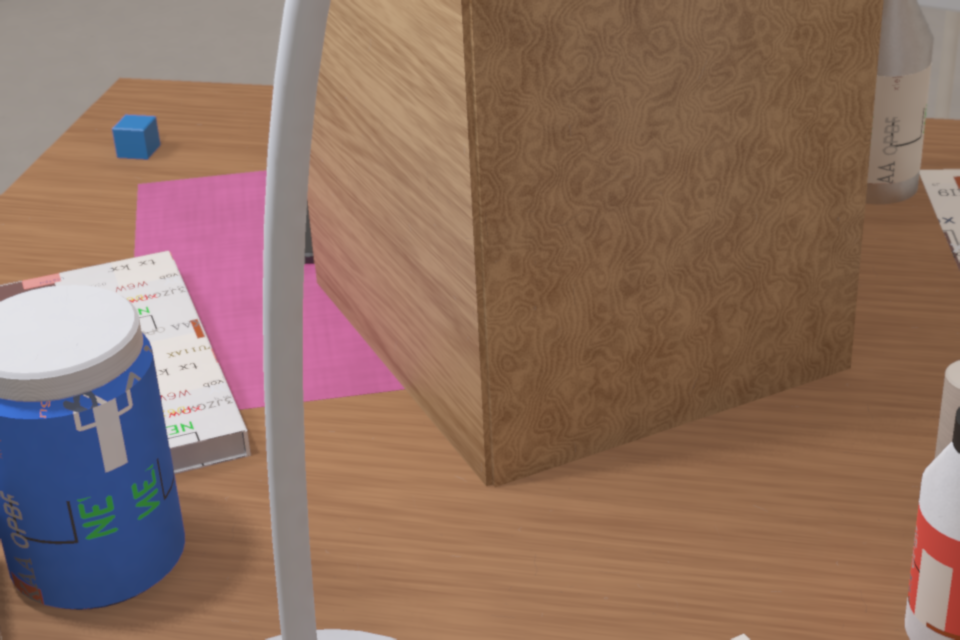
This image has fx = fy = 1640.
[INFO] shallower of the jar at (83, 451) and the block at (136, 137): The jar.
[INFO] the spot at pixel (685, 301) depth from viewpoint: 0.825 m.
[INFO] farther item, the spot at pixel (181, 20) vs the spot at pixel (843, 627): The spot at pixel (181, 20).
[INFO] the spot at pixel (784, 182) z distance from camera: 0.818 m.
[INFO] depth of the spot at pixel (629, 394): 0.838 m.
